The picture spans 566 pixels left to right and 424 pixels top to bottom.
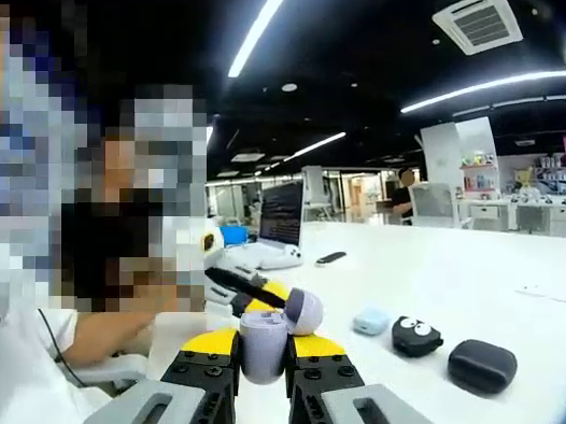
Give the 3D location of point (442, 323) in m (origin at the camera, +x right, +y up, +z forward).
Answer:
(0.242, -0.159, 0.245)

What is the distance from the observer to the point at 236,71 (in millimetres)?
2276

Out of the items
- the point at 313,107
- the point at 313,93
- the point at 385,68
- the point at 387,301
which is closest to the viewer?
the point at 387,301

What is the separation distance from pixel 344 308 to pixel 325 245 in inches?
20.84

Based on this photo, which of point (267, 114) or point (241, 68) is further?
point (267, 114)

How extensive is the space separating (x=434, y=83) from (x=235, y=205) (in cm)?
487.0

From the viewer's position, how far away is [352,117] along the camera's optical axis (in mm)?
4002

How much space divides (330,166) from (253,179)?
1905mm

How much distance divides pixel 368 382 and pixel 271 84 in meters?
3.357

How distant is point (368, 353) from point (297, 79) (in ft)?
10.702

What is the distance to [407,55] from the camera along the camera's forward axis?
203.3 centimetres

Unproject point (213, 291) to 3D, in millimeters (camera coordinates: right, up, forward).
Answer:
(-87, -100, 265)

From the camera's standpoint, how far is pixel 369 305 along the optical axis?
35.9cm

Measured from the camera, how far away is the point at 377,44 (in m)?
1.952

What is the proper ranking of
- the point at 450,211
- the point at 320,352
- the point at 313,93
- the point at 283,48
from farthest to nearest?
the point at 313,93 → the point at 283,48 → the point at 450,211 → the point at 320,352

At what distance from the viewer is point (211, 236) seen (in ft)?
0.900

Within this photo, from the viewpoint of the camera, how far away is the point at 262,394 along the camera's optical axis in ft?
0.590

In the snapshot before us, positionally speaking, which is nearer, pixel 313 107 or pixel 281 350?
pixel 281 350

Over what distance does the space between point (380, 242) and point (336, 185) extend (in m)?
4.676

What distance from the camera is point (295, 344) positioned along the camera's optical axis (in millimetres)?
86

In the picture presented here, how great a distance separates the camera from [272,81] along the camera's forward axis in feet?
9.169

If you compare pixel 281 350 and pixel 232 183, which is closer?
pixel 281 350

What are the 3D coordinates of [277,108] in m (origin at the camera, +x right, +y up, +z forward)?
(-0.077, 1.755, 3.553)
